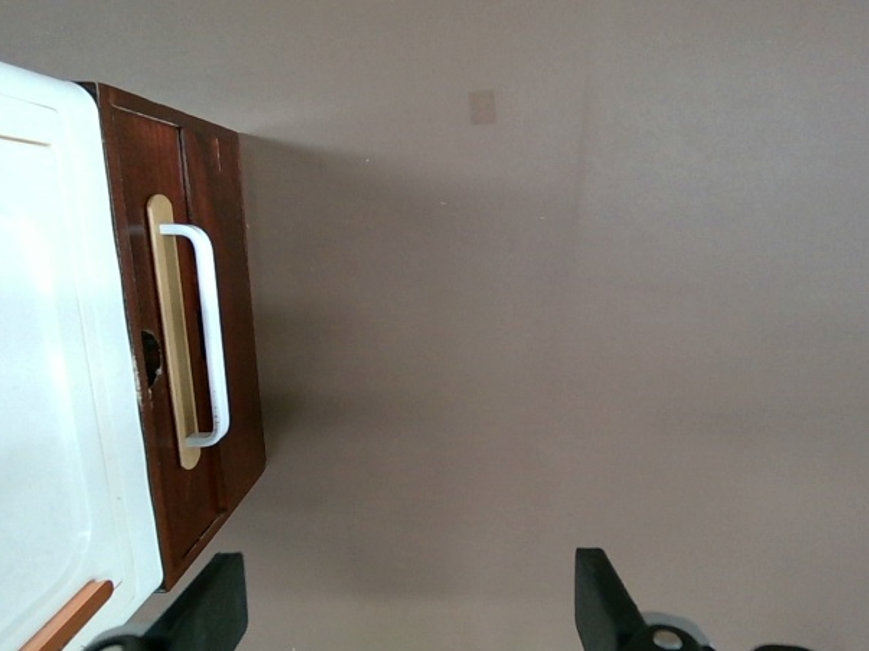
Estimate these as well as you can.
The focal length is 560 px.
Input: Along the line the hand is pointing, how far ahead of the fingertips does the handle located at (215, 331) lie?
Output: Around 10.3 in.
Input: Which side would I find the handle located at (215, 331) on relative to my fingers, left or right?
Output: Left.
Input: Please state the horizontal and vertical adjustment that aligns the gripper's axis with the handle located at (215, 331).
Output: 6.3 in to the left, 1.0 in up.
